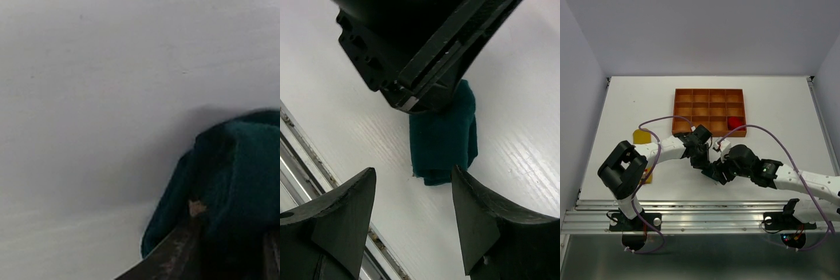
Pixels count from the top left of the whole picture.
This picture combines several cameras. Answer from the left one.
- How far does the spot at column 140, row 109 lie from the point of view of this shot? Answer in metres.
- Estimated at 0.142 metres.
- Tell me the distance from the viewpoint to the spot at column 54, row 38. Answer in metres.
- The depth is 0.128 metres.
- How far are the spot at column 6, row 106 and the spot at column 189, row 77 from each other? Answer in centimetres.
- Close to 4.5 centimetres.
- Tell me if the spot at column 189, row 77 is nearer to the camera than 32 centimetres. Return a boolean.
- true
